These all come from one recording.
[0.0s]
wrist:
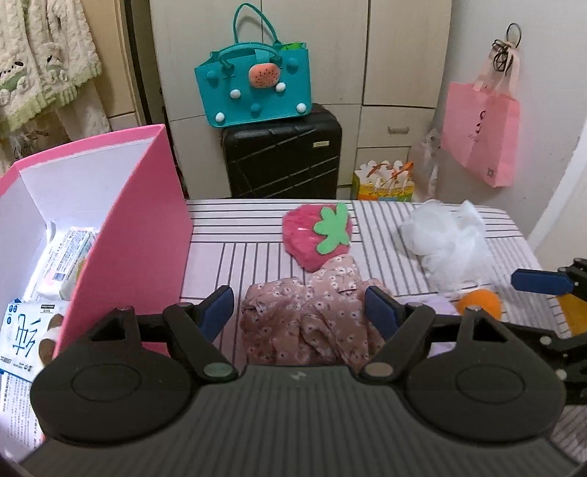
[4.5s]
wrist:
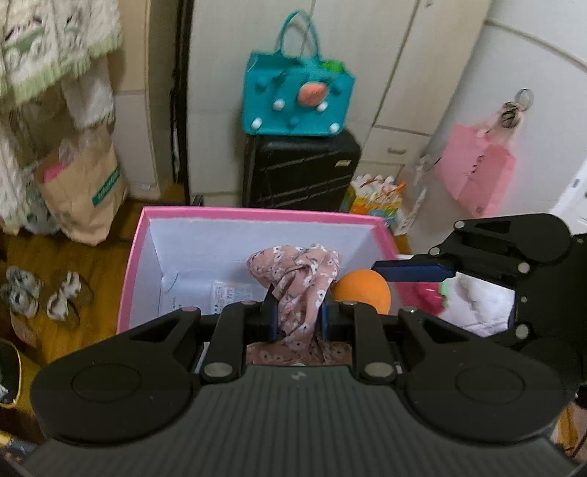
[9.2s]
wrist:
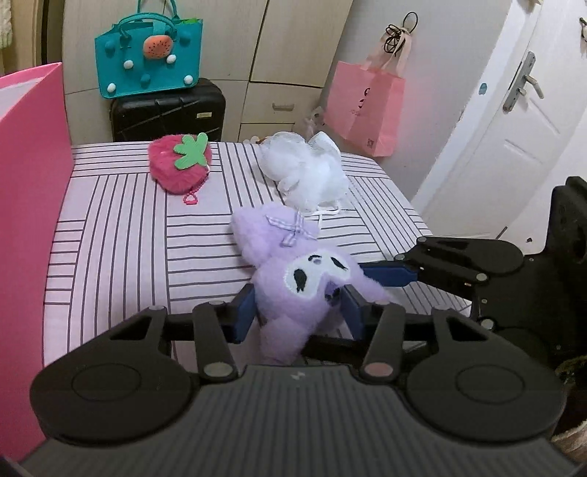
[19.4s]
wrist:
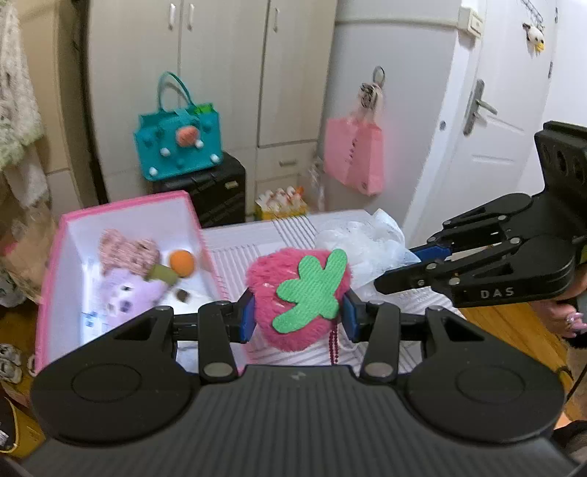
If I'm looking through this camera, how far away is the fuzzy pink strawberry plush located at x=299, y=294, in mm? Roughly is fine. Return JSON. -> {"value_mm": 132}
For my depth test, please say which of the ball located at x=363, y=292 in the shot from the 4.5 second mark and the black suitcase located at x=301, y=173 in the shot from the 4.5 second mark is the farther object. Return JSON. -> {"value": "black suitcase"}
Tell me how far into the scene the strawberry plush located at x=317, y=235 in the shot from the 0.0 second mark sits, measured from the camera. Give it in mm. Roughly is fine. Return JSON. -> {"value_mm": 207}
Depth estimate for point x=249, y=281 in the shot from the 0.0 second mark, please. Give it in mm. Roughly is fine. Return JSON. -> {"value_mm": 217}
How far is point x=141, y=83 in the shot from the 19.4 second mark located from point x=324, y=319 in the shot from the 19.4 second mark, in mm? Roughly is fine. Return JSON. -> {"value_mm": 1049}
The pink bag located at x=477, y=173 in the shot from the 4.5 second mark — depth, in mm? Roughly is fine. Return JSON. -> {"value_mm": 819}
